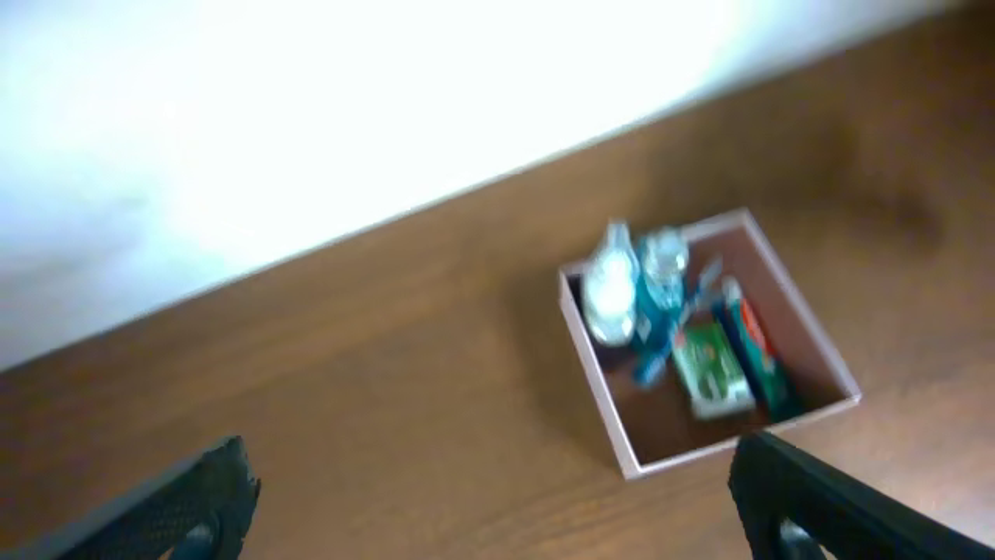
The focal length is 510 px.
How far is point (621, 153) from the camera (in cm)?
66.3
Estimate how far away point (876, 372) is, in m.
0.502
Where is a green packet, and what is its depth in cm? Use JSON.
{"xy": [712, 378], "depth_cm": 49.5}
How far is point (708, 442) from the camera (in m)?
0.493
